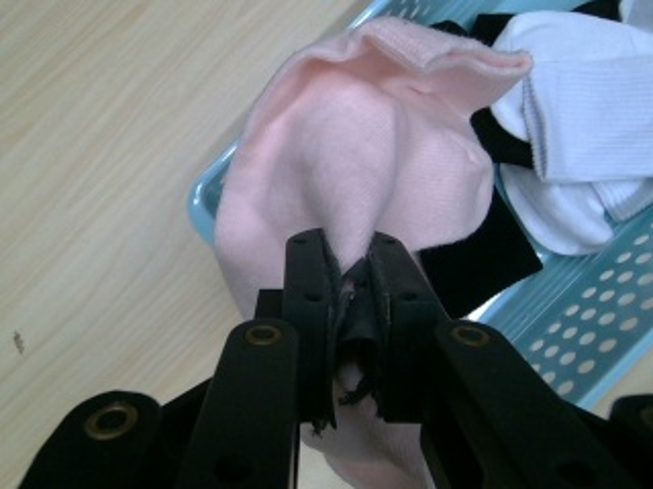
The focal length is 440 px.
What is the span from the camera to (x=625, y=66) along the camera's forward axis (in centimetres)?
26.7

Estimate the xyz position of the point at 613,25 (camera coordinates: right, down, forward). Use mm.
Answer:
(171, -132, 273)

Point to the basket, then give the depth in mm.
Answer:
(584,337), 248 mm

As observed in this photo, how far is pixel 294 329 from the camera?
73 millimetres

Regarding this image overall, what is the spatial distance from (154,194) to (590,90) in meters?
0.283

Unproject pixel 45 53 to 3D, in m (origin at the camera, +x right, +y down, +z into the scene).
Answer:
(-0.199, -0.136, 0.302)

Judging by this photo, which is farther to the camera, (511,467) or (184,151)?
(184,151)

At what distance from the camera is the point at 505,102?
27.0 centimetres

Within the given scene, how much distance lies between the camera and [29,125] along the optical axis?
30.1 cm

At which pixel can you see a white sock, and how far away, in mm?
(605, 113), 270 mm

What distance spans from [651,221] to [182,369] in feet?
1.044

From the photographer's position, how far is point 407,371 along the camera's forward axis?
81 mm

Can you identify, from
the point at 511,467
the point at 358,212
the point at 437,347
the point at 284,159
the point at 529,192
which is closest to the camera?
the point at 511,467

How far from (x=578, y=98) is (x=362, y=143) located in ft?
0.714

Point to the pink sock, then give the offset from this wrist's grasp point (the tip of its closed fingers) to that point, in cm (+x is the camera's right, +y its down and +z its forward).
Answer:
[360, 161], offset (0.5, -2.8, -0.1)

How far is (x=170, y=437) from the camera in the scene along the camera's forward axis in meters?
0.062

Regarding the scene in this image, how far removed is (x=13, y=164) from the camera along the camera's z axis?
0.983 ft

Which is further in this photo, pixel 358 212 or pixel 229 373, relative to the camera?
pixel 358 212

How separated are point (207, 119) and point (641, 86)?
10.55 inches

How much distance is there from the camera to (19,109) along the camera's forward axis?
0.301 meters
